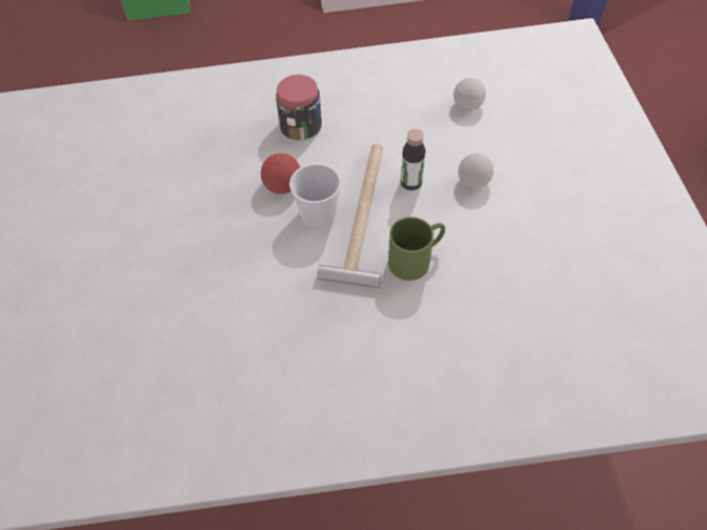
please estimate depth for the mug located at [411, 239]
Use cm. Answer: 125 cm
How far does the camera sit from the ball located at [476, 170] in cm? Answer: 130 cm
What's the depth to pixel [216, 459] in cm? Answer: 106 cm
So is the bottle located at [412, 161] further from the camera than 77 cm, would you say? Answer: yes
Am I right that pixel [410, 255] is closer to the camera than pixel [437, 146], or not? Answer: yes
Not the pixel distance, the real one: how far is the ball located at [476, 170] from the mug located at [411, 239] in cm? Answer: 18 cm
